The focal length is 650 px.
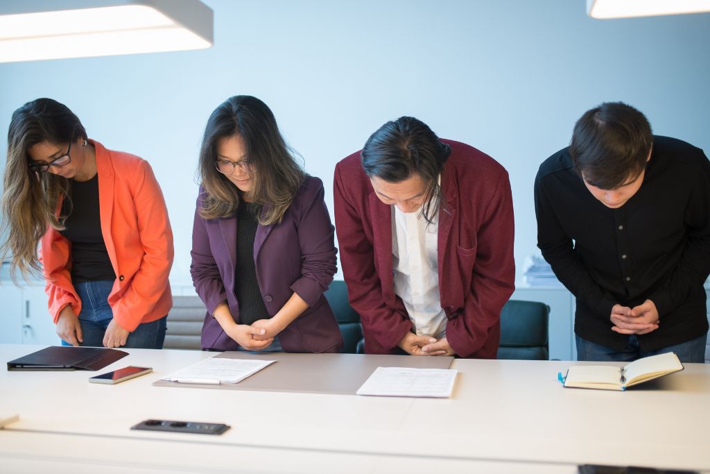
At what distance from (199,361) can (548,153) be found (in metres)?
2.96

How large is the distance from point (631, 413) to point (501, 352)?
1588mm

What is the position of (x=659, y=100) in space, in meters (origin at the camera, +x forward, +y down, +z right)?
(4.09, -0.85, 1.91)

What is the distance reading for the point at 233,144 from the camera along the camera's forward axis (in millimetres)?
2012

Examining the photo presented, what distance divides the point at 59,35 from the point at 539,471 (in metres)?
1.65

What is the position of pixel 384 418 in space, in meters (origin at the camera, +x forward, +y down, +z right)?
(1.44, 0.40, 0.06)

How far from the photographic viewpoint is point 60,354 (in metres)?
2.12

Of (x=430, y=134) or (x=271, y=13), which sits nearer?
(x=430, y=134)

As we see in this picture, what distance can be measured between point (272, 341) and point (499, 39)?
2942mm

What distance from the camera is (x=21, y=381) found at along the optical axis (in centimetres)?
188

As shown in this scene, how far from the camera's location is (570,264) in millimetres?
2154

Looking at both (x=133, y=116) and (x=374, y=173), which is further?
(x=133, y=116)

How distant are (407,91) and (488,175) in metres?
2.64

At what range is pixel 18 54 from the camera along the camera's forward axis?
201 centimetres

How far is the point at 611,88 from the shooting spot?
4.14m

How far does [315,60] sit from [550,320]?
2.37 meters

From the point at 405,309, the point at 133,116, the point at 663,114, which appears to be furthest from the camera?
the point at 133,116

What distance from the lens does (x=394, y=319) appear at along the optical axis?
2.04m

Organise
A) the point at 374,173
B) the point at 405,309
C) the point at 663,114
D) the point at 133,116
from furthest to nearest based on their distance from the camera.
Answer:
the point at 133,116, the point at 663,114, the point at 405,309, the point at 374,173

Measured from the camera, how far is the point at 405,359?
6.45ft

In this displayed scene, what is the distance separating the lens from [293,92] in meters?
4.68

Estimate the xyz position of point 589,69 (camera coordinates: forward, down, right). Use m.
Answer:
(4.16, -1.06, 1.49)

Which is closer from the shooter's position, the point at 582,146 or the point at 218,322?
the point at 582,146
